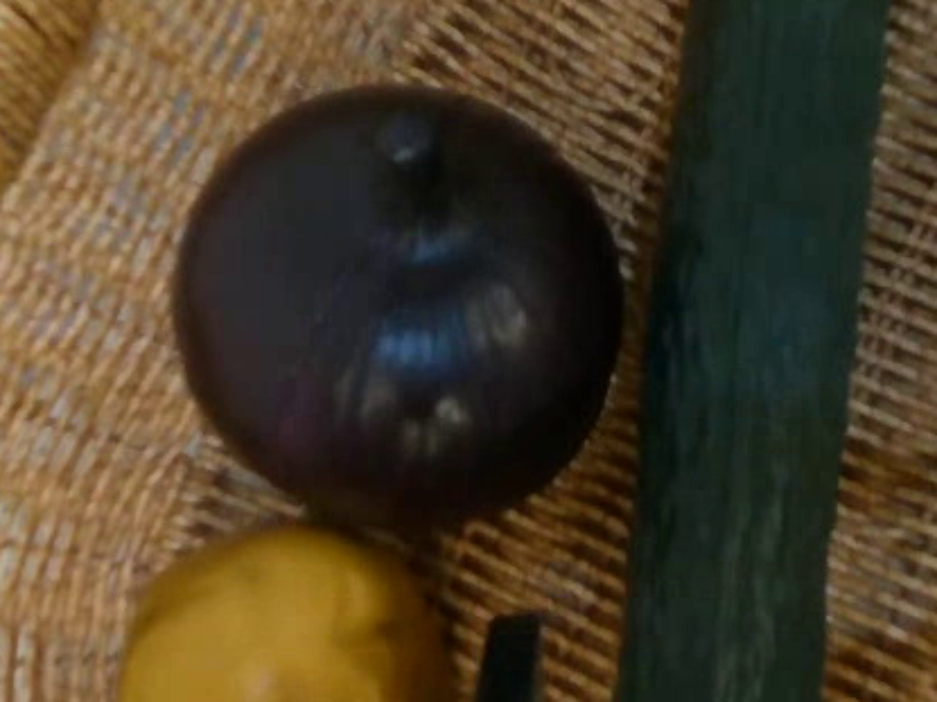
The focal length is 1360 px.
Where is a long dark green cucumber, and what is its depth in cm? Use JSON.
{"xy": [755, 353], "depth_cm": 23.5}
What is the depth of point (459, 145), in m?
0.23
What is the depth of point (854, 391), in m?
0.28
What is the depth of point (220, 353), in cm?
23.1
